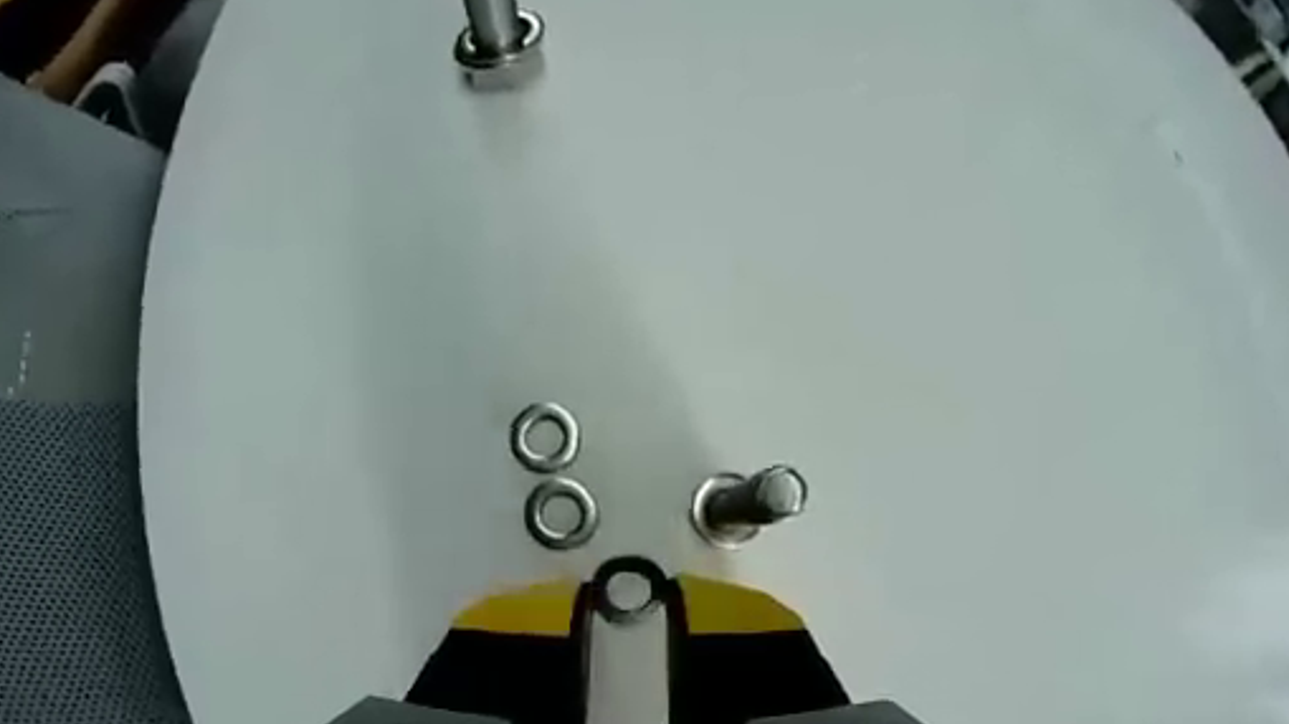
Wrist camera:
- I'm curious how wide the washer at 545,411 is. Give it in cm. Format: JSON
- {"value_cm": 1.9}
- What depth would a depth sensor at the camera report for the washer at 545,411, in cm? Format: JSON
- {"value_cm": 14.7}
